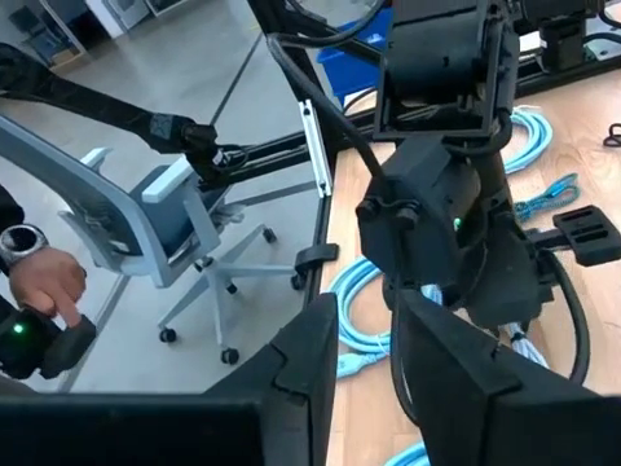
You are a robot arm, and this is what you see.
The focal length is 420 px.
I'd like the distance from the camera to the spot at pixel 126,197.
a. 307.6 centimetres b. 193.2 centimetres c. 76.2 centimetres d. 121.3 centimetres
d.

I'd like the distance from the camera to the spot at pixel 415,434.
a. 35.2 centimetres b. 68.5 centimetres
a.

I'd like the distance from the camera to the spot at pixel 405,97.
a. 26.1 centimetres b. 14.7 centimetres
a.

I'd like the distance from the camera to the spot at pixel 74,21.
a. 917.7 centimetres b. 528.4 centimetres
b.

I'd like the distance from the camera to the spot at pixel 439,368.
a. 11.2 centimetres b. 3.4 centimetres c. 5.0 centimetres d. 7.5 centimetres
d.

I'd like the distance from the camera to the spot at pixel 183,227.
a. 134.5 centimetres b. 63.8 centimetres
a.

